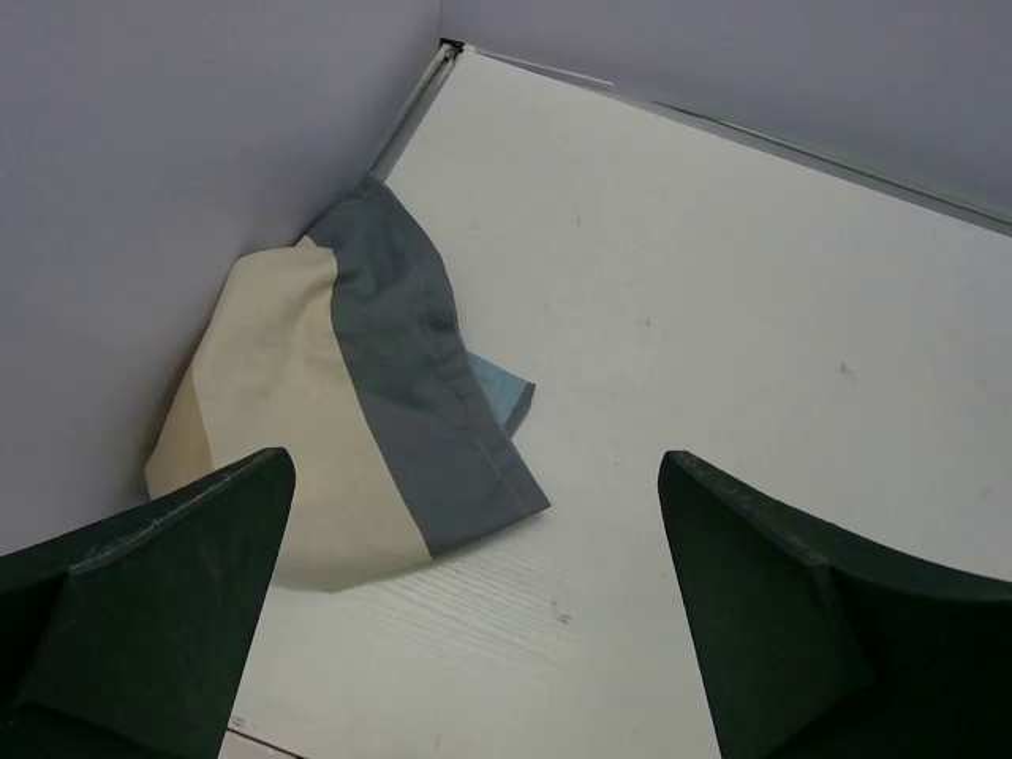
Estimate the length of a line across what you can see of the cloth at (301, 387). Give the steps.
Physical span ≈ 26.9 cm
Endpoints: (244, 258), (384, 575)
Span in pixels = √((384 − 244)² + (575 − 258)²) = 347 px
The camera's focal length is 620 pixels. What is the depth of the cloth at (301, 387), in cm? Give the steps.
Depth = focal length × physical span / span in pixels = 620 × 26.9 / 347 = 48.1 cm
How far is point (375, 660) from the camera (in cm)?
41.5
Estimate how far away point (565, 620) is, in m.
0.44
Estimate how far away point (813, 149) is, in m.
0.71
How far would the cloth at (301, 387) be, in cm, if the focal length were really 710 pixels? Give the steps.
Depth = focal length × physical span / span in pixels = 710 × 26.9 / 347 = 55.0 cm
